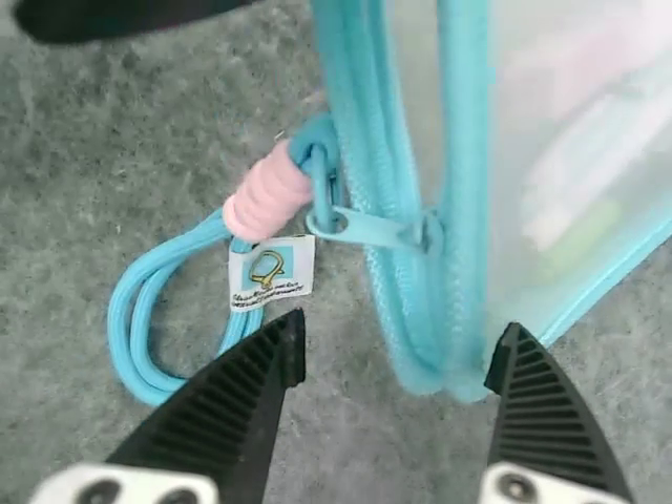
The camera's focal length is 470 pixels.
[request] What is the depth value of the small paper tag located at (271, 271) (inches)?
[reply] Approx. 6.9 inches
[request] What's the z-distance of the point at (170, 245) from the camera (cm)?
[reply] Approx. 16.2 centimetres
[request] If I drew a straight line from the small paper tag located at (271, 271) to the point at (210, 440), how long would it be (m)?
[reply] Approx. 0.092 metres
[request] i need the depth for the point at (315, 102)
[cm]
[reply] Approx. 17.3 centimetres
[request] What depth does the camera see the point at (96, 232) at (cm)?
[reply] Approx. 16.0 centimetres
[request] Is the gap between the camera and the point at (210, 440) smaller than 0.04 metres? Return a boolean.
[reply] False
